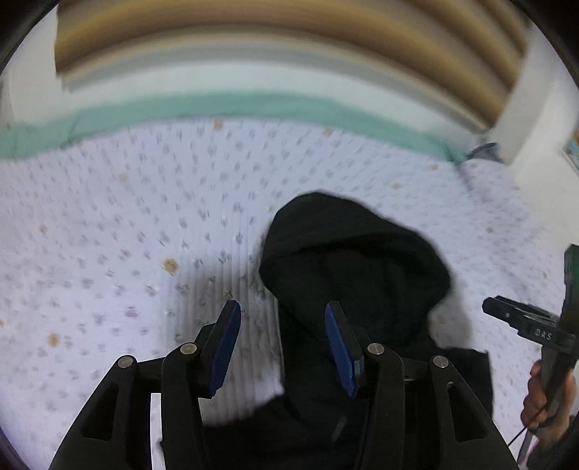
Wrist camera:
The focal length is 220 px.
Q: what depth is the point at 159,253 at
Report lengths in mm. Return JSON.
A: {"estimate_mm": 274}
Q: The point at 292,377 further away than the point at 327,57? Return JSON.
A: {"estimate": false}
Q: Which one is closer up, the point at 232,176 or the point at 209,101? Return JSON.
A: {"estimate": "point at 232,176"}
